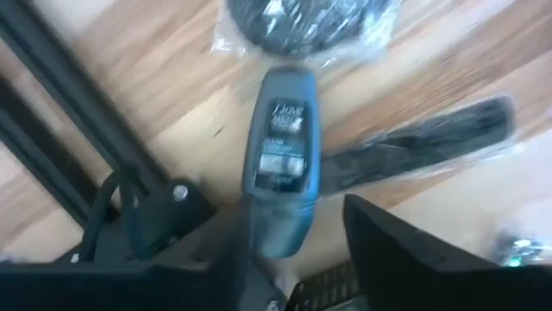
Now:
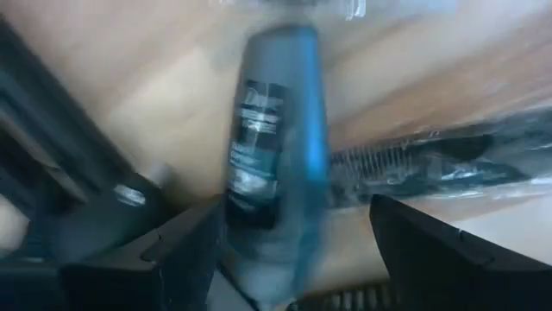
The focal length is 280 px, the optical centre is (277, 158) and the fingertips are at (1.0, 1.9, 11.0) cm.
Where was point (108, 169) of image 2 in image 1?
[156, 176]
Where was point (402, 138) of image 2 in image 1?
[365, 139]
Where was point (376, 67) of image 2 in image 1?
[342, 97]
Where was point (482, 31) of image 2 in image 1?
[402, 71]
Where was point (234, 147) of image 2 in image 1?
[267, 142]
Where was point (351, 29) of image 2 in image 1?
[325, 73]
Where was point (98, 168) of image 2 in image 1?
[150, 176]
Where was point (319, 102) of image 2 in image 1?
[318, 114]
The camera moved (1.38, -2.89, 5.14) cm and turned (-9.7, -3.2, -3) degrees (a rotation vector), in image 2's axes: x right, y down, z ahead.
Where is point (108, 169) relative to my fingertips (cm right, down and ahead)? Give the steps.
In image 1: (156, 176)
Lens distortion: small
Corrected for the turn = (156, 176) rotated by (9.7, 3.2, 3) degrees = (174, 123)
Disparity in x = 174 − 108 = 66 px
Pixels from centre = 174 − 277 = -103 px
Depth = (focal length × move right − pixels from centre × move ahead) / disparity = (280 × 1.38 − (-103) × 5.14) / 66 = (386.4 − (-529.42)) / 66 = 915.82 / 66 = 13.9 cm
Right of the camera = (x − centre x) × depth / focal length = (108 − 277) × 13.9 / 280 = -8.4 cm
Down from the camera = (y − centre y) × depth / focal length = (169 − 158) × 13.9 / 280 = 0.5 cm
From the fingertips = (right, down, depth) − fingertips = (-8.4, 0.5, 13.9) − (1.0, 1.9, 11.0) = (-9.4, -1.4, 2.9) cm
Between the fingers? no
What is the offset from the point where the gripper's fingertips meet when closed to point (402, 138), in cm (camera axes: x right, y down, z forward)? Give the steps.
In image 1: (365, 139)
Lens distortion: small
Corrected for the turn = (365, 139) rotated by (9.7, 3.2, 3) degrees = (387, 95)
Disparity in y = 95 − 138 = -43 px
Pixels from centre = 95 − 158 = -63 px
Depth = (focal length × move down − pixels from centre × move ahead) / disparity = (280 × (-2.89) − (-63) × 5.14) / (-43) = (-809.2 − (-323.82)) / (-43) = -485.38 / (-43) = 11.3 cm
Right of the camera = (x − centre x) × depth / focal length = (402 − 277) × 11.3 / 280 = 5.0 cm
Down from the camera = (y − centre y) × depth / focal length = (138 − 158) × 11.3 / 280 = -0.8 cm
From the fingertips = (right, down, depth) − fingertips = (5.0, -0.8, 11.3) − (1.0, 1.9, 11.0) = (4.0, -2.7, 0.3) cm
Between the fingers? no
